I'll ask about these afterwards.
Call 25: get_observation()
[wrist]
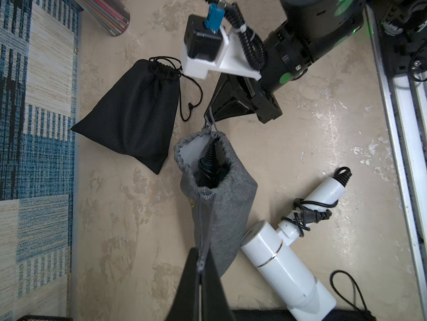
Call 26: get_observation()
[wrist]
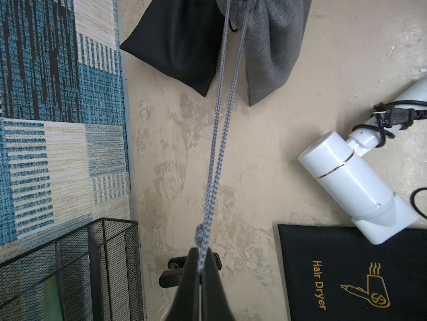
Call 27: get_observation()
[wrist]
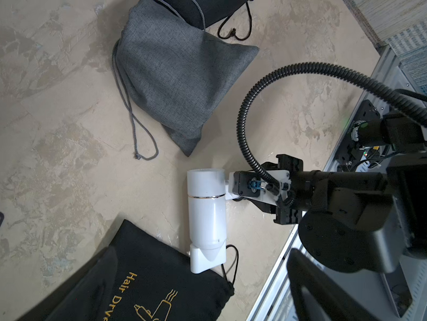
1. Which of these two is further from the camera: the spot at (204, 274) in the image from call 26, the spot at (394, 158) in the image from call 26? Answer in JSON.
{"value": "spot at (394, 158) in the image from call 26"}
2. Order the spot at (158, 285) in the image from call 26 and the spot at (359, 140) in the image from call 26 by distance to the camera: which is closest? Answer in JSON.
{"value": "spot at (359, 140) in the image from call 26"}
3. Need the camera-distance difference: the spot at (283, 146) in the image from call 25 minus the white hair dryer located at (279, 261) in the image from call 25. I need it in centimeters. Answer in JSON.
{"value_cm": 7.1}
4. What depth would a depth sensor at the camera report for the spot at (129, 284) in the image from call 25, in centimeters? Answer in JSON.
{"value_cm": 41.7}
